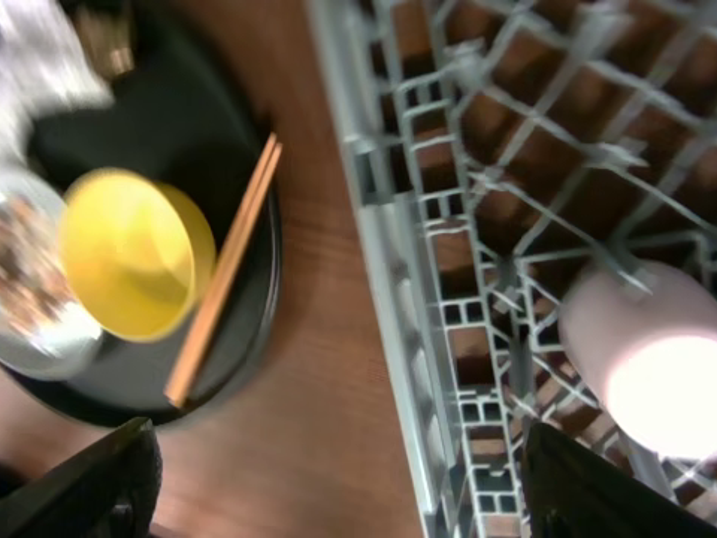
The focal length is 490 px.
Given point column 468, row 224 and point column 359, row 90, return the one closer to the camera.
point column 359, row 90
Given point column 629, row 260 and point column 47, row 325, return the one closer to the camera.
point column 629, row 260
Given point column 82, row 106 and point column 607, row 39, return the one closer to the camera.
point column 607, row 39
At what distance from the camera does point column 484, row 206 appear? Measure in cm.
approx. 29.4cm
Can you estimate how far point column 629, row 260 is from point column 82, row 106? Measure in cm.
approx. 39.7cm
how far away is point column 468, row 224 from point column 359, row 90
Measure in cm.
approx. 11.2cm
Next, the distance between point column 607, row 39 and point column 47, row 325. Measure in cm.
approx. 47.5cm
